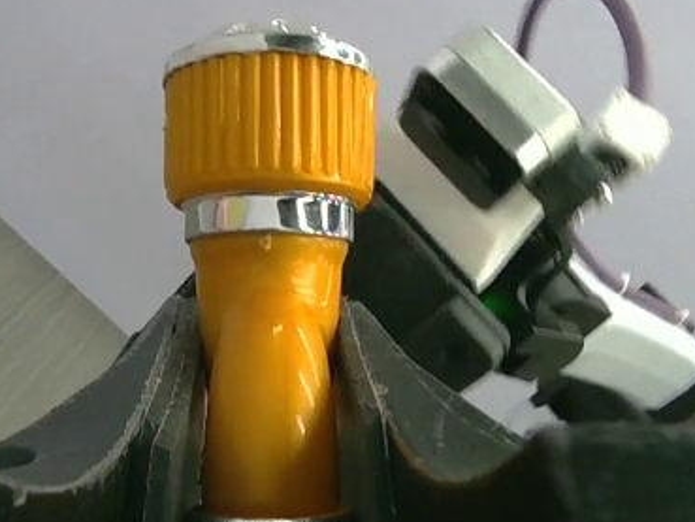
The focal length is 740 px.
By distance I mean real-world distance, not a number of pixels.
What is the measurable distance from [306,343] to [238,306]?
0.041 ft

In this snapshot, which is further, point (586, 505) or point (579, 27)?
point (579, 27)

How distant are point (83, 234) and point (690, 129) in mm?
659

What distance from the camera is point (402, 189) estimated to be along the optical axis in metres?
0.236

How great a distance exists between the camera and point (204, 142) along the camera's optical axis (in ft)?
0.383

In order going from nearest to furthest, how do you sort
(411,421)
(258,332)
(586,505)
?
(586,505)
(411,421)
(258,332)

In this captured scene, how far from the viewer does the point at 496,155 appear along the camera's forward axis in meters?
0.208

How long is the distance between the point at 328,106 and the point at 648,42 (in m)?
0.712

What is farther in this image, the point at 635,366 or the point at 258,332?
the point at 635,366

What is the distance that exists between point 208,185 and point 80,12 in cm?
73.5

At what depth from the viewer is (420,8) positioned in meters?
0.736

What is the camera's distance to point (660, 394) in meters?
0.502

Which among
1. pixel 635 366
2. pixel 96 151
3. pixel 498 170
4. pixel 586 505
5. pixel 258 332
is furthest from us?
pixel 96 151

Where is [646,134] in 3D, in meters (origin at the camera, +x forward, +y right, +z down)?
(0.310, 0.121, -0.052)

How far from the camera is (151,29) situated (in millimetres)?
756

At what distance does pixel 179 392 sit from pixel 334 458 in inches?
1.06

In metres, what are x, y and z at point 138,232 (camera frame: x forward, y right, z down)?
(0.828, -0.239, -0.032)

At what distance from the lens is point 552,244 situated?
0.318m

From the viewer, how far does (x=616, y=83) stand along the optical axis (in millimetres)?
750

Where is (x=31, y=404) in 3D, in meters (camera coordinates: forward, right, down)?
(0.641, -0.282, 0.127)

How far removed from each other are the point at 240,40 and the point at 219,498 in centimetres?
7.1

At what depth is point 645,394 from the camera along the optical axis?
49.9cm

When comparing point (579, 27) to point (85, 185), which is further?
point (85, 185)
